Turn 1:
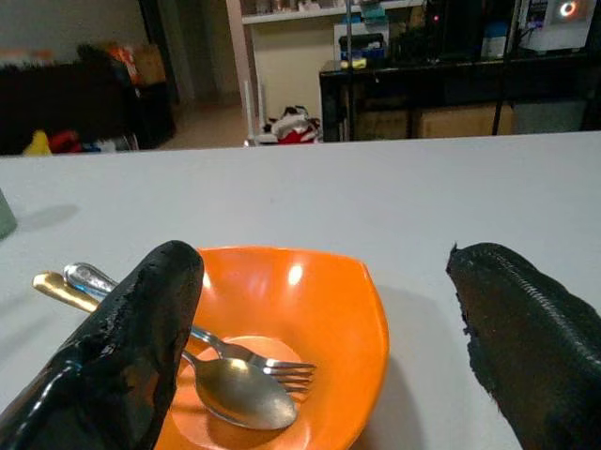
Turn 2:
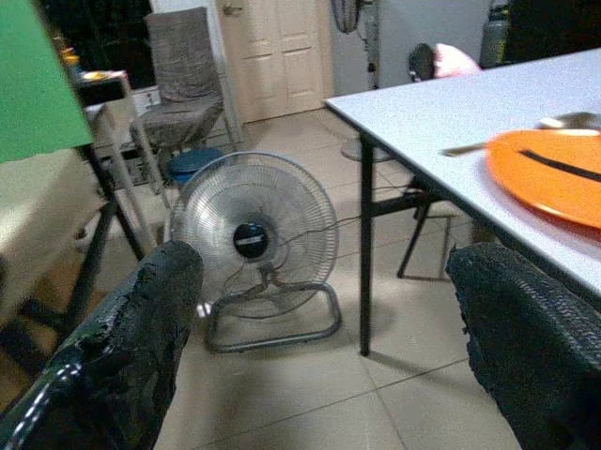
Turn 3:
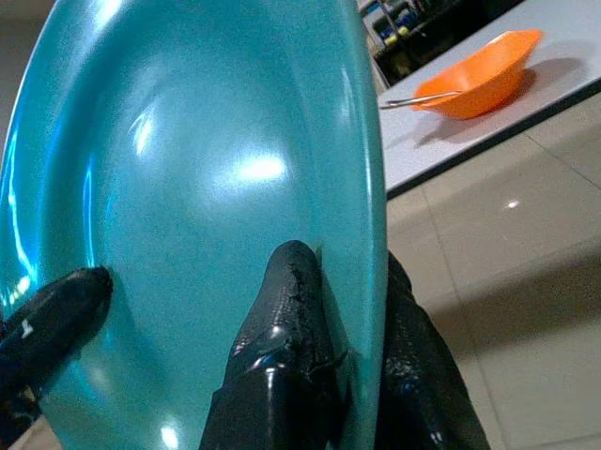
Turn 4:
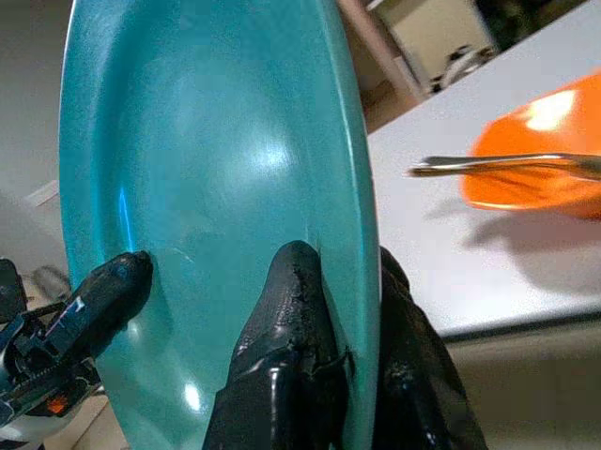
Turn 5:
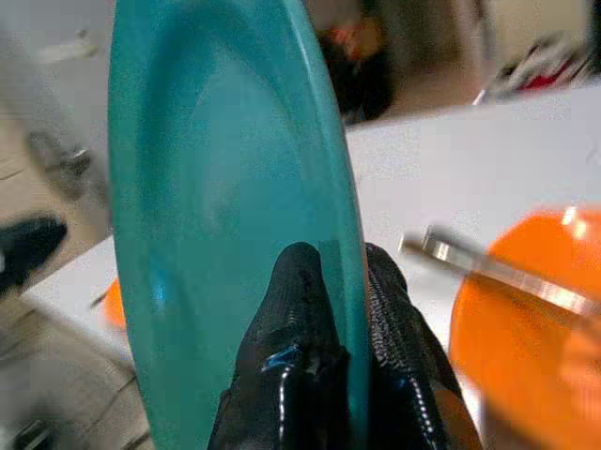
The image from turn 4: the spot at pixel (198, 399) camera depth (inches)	6.1
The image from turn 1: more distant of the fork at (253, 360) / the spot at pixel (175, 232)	spot at pixel (175, 232)
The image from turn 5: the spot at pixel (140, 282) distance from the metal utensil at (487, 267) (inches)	8.2
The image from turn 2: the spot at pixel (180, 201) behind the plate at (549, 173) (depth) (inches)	25.0
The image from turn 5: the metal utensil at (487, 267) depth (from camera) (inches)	9.4
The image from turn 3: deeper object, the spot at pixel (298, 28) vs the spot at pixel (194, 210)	spot at pixel (194, 210)
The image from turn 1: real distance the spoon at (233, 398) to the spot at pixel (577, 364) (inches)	7.2
